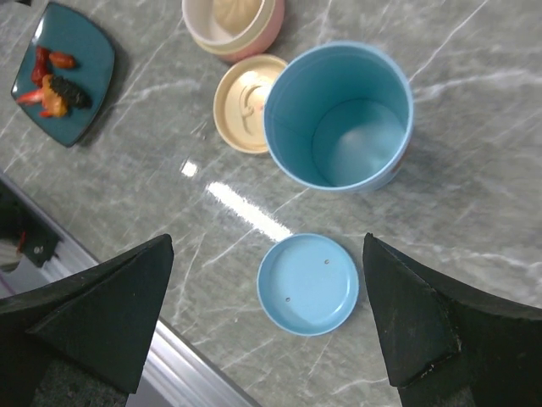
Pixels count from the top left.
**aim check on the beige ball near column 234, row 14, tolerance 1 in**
no

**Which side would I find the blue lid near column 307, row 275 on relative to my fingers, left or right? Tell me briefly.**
I'd say right.

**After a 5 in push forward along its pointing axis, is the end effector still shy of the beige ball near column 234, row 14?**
yes

